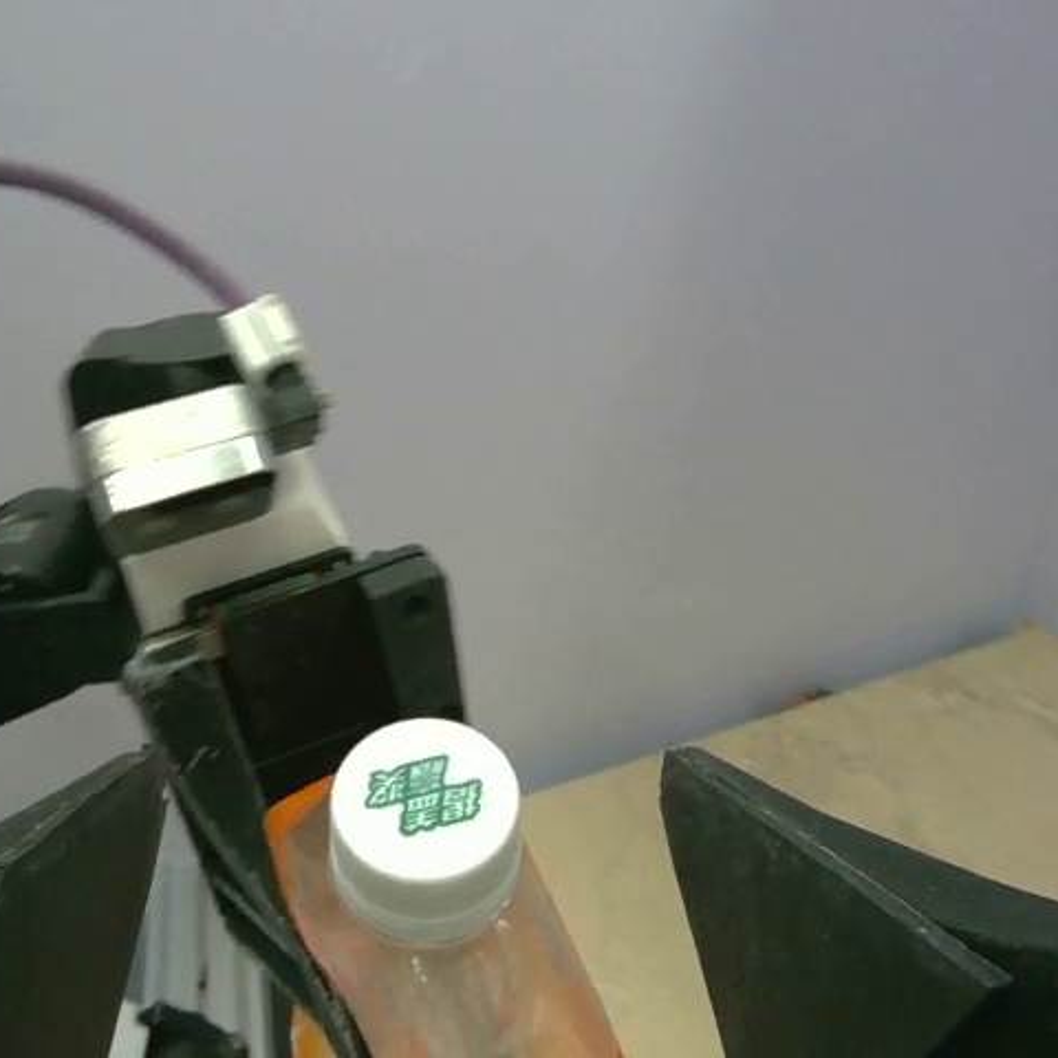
Input: Would the robot find the white cap at pixel 426,787 narrow enough for its fingers, which open to 1 cm?
Output: nope
Input: From the bottle at pixel 419,902, in which camera directions and by how much does the white cap at pixel 426,787 lie? Left/right, up/down, forward/back please.
Output: right by 0.1 cm / up by 1.6 cm / forward by 0.7 cm
